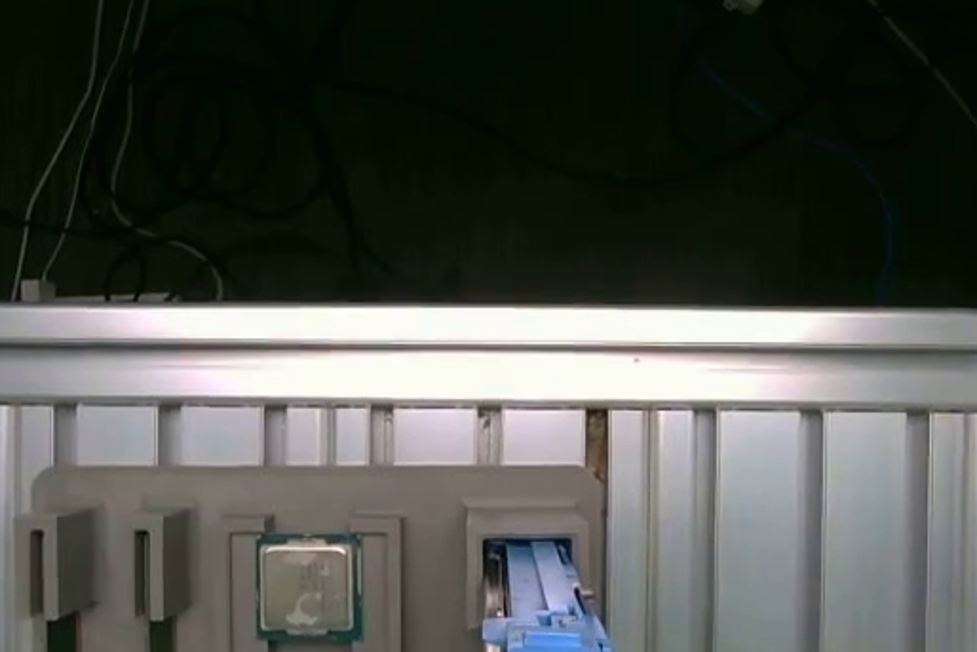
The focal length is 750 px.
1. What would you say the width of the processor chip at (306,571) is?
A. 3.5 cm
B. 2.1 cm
A
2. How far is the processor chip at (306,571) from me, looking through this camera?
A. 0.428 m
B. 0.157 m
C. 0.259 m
C
